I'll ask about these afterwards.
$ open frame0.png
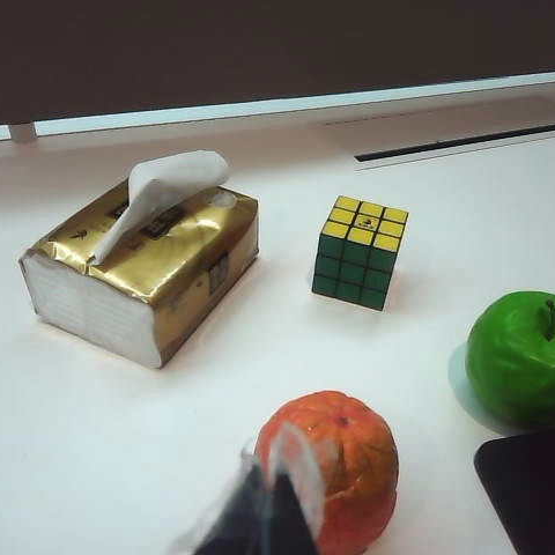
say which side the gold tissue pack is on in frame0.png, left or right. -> left
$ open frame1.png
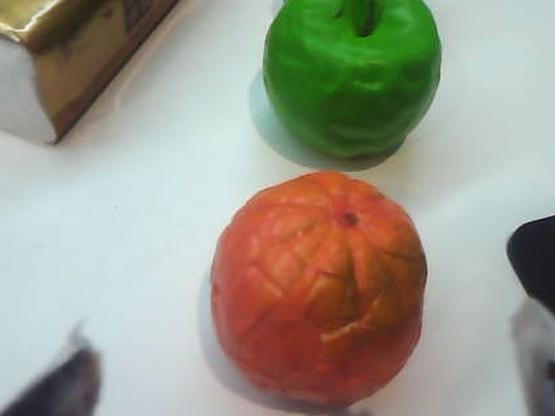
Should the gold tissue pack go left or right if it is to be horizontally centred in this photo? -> right
